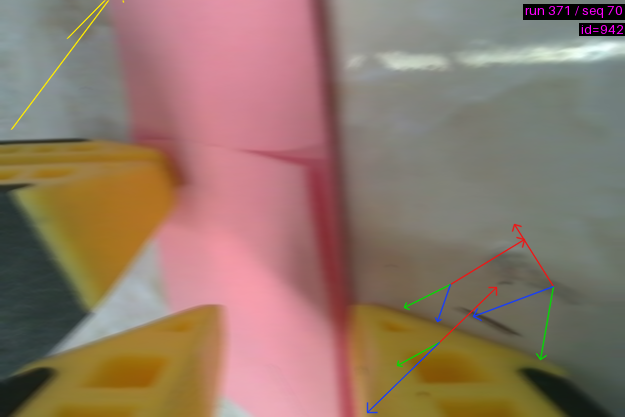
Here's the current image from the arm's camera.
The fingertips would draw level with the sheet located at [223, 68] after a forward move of 38 millimetres.
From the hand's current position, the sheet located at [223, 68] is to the left.
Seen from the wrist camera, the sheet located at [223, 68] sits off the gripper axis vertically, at 49 millimetres up.
